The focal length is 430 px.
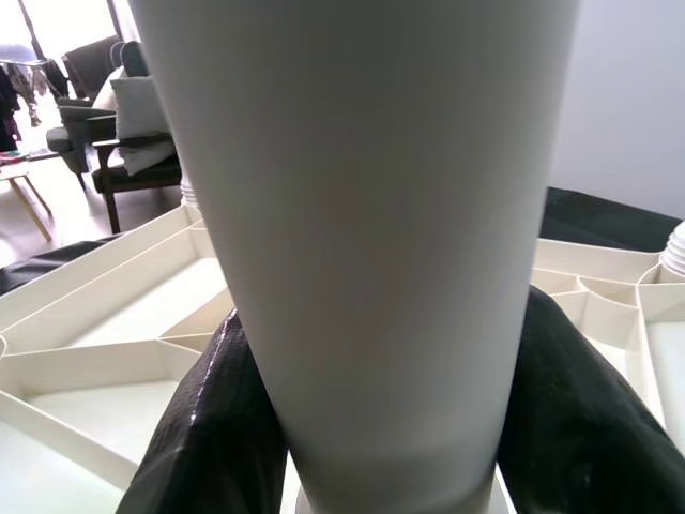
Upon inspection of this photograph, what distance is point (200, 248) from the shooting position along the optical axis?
1.541 ft

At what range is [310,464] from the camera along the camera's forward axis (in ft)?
0.211

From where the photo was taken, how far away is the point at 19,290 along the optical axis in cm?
34.5

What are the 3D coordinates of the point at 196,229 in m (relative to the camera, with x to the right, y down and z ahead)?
(-0.159, -0.025, 0.466)

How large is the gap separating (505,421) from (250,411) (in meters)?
0.036

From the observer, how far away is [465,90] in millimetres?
44

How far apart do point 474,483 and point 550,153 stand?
0.048 meters

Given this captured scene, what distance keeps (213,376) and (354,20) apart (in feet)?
0.159

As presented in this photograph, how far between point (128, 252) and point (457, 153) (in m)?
0.429

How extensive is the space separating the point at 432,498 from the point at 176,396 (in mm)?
40

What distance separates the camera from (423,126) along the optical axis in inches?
1.80

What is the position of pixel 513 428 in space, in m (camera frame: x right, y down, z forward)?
(0.024, 0.025, 0.061)

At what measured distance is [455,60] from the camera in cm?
4.3

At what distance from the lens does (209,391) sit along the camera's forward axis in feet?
0.195

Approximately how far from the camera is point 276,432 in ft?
0.207

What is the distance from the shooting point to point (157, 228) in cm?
44.0

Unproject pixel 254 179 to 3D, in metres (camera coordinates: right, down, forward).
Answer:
(-0.011, -0.009, 0.051)
